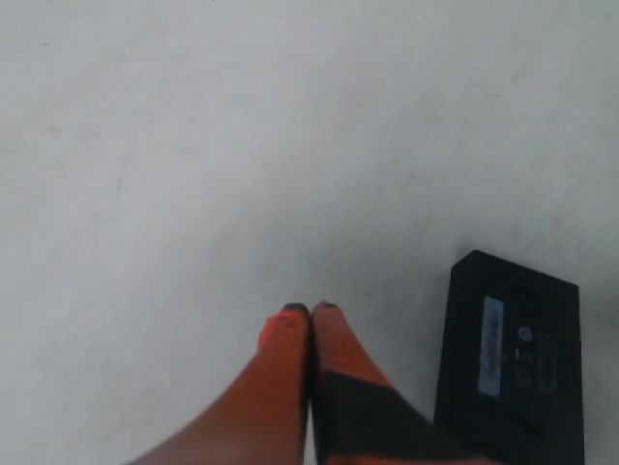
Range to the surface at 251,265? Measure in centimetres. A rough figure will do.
approximately 22 centimetres
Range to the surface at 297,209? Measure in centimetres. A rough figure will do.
approximately 24 centimetres
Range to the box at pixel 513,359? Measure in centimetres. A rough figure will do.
approximately 19 centimetres
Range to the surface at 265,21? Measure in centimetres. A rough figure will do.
approximately 30 centimetres
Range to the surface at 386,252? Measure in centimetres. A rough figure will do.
approximately 23 centimetres
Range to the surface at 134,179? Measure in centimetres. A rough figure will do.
approximately 23 centimetres
